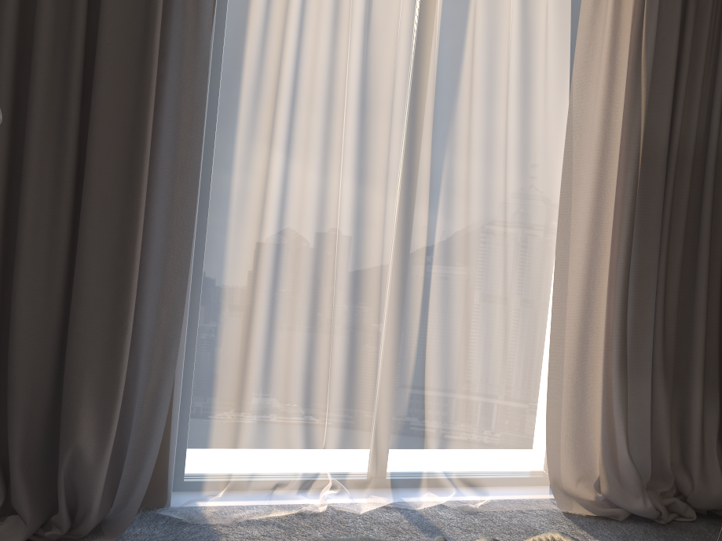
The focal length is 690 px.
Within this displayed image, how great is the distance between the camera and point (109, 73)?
93.2 inches

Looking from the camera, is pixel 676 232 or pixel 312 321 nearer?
pixel 312 321

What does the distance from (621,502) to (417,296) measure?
4.11 feet

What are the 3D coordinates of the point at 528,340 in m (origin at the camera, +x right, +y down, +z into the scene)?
(0.72, 0.30, 2.91)

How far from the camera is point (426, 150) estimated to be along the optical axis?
268cm

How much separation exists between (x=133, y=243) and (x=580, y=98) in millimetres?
1835

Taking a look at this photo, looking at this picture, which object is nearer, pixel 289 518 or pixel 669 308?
pixel 289 518

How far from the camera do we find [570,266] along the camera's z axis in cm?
288

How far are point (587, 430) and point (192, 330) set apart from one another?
1.67 m

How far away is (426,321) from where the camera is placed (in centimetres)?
282

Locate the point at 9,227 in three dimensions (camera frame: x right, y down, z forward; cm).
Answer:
(-115, -14, 241)

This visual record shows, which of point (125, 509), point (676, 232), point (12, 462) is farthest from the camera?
point (676, 232)

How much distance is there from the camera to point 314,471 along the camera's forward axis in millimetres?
2729

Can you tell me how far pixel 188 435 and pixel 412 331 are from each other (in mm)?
920

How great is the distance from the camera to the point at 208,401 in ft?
8.64

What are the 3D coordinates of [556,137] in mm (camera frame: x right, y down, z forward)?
(829, -563, 2856)

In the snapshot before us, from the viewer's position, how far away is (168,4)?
8.17 ft

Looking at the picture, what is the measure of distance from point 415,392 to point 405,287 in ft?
1.38

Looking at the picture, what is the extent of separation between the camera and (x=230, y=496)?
272cm

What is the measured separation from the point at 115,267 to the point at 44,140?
0.46 m

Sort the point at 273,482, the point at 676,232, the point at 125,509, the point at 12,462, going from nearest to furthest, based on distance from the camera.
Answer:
the point at 12,462 → the point at 125,509 → the point at 273,482 → the point at 676,232

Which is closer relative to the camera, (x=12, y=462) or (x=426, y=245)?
(x=12, y=462)

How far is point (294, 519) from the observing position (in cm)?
267
